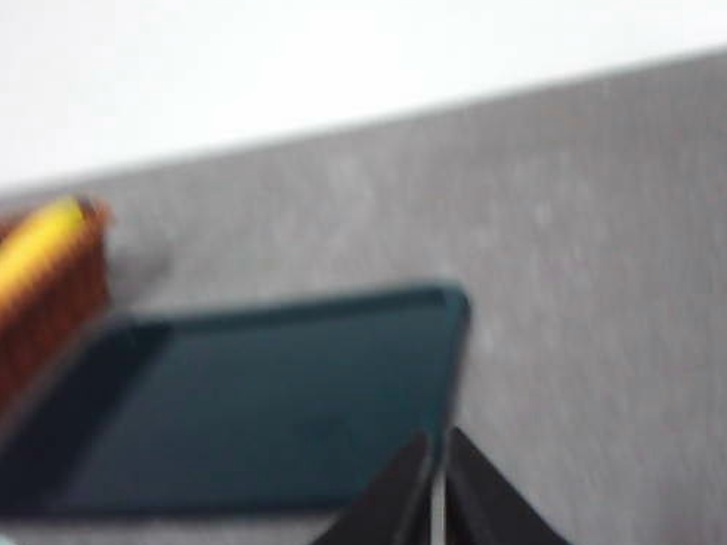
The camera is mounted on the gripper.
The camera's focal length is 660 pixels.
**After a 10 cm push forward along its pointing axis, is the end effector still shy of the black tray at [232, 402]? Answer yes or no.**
yes

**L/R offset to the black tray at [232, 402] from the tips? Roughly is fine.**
left 11 cm

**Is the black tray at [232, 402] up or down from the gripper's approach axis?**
down

